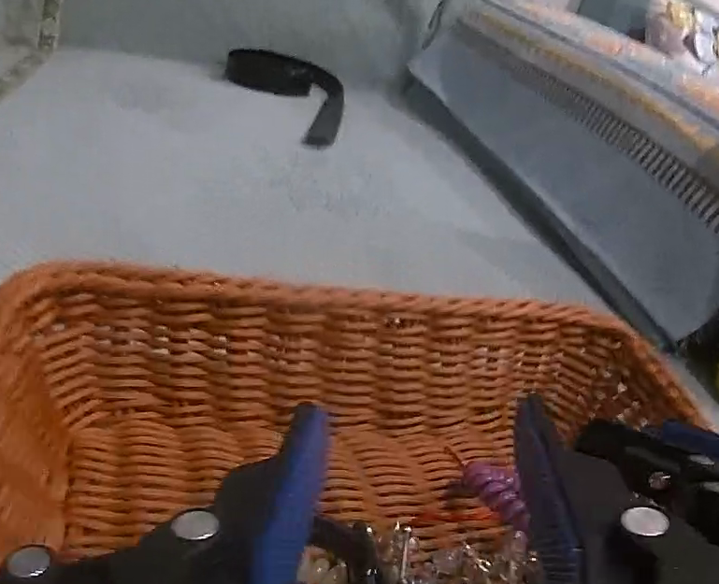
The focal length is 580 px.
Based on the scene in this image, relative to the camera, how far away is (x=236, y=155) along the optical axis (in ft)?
1.72

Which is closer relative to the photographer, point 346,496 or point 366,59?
point 346,496

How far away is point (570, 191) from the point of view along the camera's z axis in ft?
1.93

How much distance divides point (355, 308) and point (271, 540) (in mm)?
159

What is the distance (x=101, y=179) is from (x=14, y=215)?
0.299 ft

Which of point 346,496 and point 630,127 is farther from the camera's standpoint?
point 630,127

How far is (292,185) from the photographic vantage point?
0.49 meters

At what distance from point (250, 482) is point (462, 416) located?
182 millimetres

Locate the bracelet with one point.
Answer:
(499, 487)

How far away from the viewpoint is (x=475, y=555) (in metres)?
0.18

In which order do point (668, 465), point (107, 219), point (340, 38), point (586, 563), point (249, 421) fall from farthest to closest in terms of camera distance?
point (340, 38), point (107, 219), point (249, 421), point (668, 465), point (586, 563)

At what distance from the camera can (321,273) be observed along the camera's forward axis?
38.0 centimetres

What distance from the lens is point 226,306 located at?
0.731 feet

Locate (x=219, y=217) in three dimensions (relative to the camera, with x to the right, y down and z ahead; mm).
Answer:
(-103, -54, 411)

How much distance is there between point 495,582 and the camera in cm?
17.2

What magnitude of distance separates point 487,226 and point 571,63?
0.28 m

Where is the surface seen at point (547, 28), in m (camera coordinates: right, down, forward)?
(0.264, -0.381, 0.737)

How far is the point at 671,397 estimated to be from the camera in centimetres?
23.4
